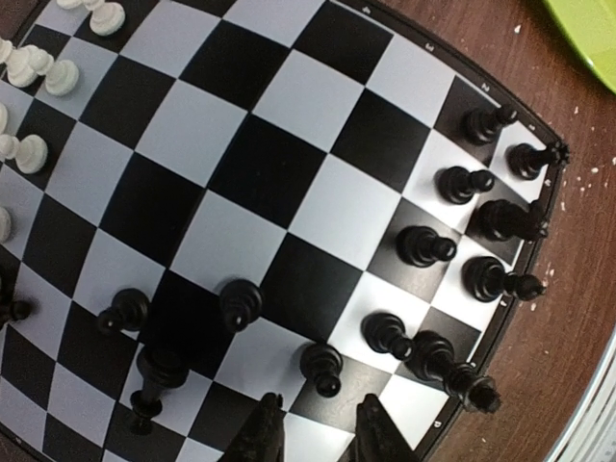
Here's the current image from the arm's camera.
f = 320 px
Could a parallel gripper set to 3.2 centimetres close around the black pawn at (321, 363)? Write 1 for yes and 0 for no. 1
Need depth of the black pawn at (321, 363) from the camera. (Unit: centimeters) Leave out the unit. 10.7
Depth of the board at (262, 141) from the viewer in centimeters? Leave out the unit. 11.0
